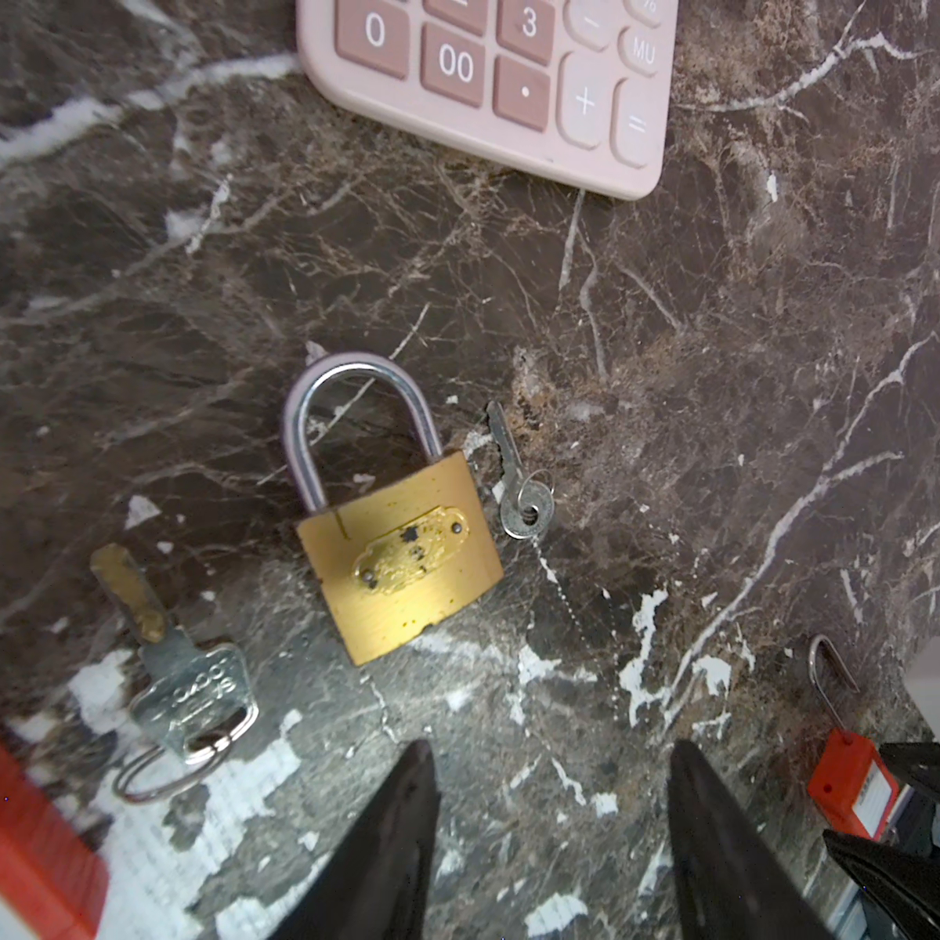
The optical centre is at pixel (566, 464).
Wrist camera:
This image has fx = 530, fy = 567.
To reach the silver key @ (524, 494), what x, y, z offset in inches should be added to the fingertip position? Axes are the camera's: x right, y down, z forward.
(-0.3, -1.7, 3.2)

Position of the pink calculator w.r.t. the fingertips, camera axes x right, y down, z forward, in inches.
(-0.1, -6.2, 2.4)

